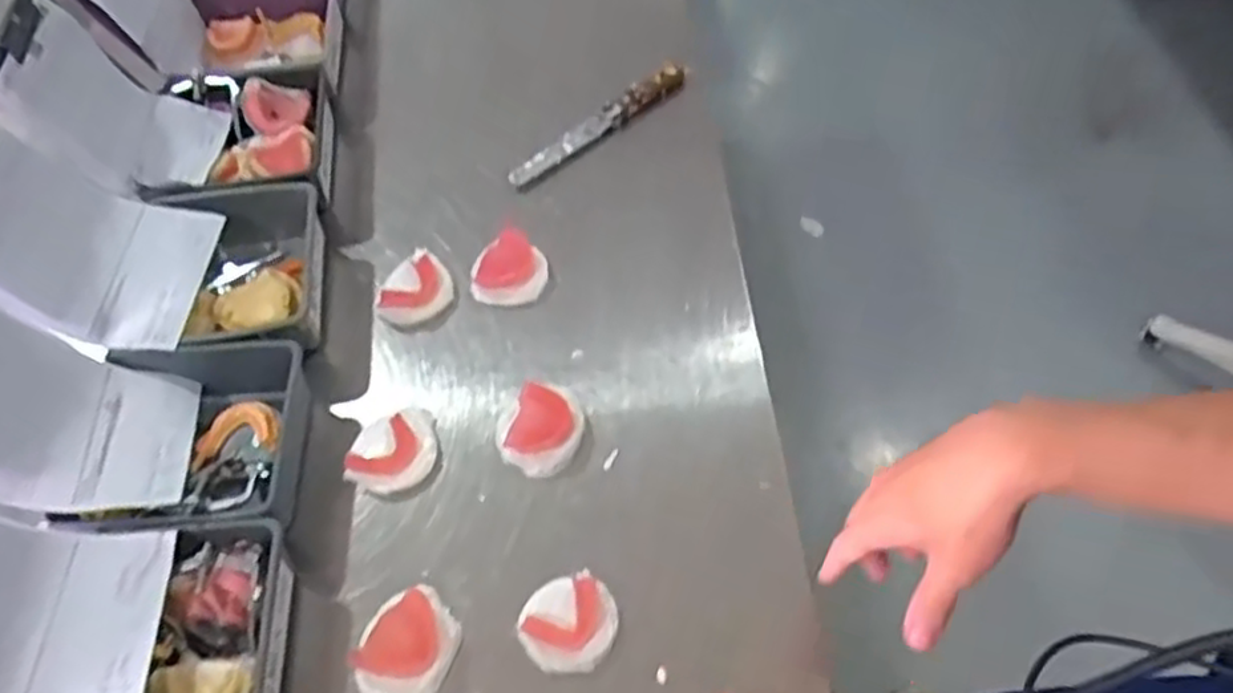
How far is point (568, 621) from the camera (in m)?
0.63
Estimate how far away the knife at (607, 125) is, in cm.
96.0
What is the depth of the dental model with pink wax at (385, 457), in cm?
71.6
